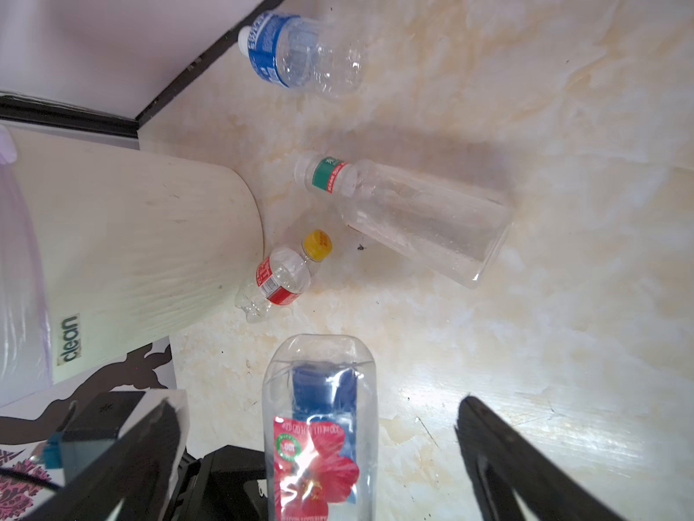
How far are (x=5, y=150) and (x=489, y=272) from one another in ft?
1.363

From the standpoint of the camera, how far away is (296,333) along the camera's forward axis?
16.14 inches

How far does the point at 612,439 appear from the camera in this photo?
0.796ft

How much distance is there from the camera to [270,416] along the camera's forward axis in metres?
0.139

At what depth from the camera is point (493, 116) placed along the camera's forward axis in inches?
9.74

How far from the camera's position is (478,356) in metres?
0.284

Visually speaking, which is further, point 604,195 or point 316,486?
point 604,195

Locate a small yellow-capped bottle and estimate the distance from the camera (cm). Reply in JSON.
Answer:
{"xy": [279, 282], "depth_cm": 32.9}

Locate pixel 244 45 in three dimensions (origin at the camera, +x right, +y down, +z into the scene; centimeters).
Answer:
(-12.0, -23.3, 31.7)

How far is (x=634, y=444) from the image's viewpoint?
0.777 feet

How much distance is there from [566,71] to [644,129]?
0.197ft

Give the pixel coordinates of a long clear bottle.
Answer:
(416, 215)

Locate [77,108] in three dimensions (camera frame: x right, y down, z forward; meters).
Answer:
(-0.560, -0.295, 0.536)

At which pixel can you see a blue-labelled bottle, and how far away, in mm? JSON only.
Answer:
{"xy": [301, 54], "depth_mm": 298}

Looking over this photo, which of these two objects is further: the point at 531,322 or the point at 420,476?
the point at 420,476

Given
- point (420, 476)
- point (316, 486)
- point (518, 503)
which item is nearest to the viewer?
point (518, 503)

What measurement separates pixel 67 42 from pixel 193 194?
0.334m

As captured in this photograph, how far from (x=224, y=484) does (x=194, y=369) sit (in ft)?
1.562

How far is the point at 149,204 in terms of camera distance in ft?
0.928

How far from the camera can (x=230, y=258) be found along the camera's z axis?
14.50 inches

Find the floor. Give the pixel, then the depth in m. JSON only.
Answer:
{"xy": [589, 315], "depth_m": 0.238}
